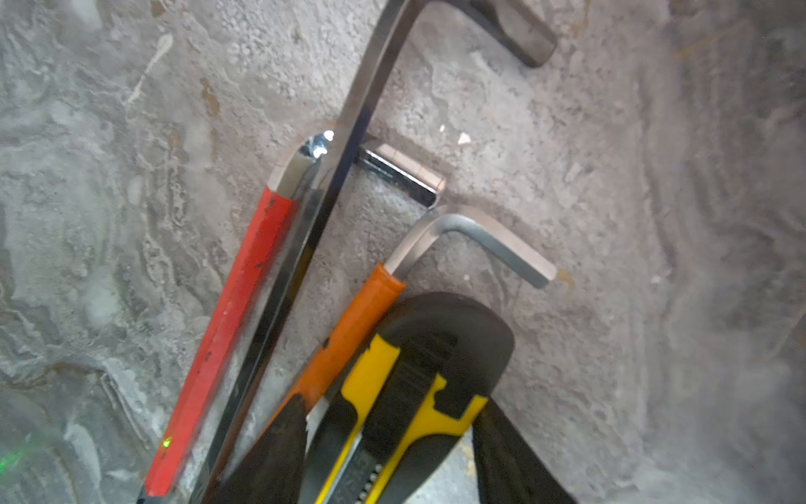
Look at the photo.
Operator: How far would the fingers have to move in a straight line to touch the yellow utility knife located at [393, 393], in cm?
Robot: 1.6 centimetres.
